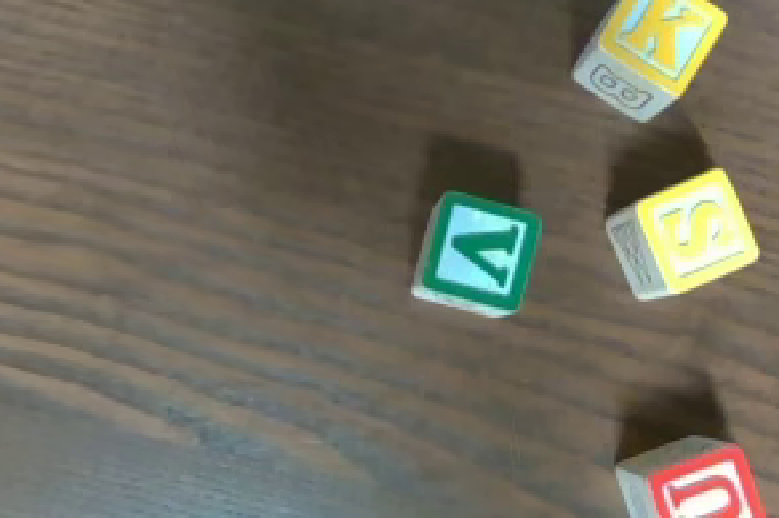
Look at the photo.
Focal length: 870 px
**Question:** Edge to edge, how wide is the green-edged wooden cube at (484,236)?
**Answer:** The green-edged wooden cube at (484,236): about 1.2in.

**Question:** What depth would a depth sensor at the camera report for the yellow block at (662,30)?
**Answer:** It's roughly 10.2in from the lens.

